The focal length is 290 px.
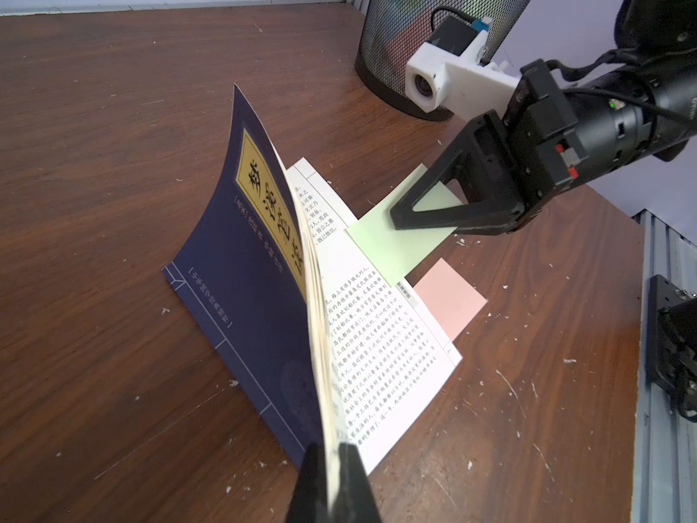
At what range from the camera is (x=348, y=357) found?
19.8 cm

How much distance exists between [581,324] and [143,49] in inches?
21.70

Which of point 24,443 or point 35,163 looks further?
point 35,163

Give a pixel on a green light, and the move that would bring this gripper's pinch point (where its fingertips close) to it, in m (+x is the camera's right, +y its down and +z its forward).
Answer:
[612, 105], offset (0.158, -0.139, 0.089)

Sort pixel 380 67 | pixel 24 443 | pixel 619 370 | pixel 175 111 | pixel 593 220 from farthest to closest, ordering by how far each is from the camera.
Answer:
pixel 593 220 > pixel 380 67 > pixel 619 370 > pixel 175 111 > pixel 24 443

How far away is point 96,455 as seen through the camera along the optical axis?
0.455 feet

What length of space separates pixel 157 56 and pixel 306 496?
16.44 inches

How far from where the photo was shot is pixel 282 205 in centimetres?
12.7

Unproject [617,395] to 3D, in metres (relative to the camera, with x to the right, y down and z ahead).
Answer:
(0.258, 0.121, 0.290)

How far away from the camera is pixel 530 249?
36.4cm

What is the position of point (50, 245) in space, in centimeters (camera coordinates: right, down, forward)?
(-19.6, -1.0, 18.3)

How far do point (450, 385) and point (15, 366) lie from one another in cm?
27.4

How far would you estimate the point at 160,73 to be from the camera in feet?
1.007

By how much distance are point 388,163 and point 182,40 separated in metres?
0.284

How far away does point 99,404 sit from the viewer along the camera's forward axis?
0.150m

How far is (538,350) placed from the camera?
0.282 m

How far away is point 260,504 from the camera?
15.1 cm

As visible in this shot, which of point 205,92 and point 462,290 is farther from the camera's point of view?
point 205,92
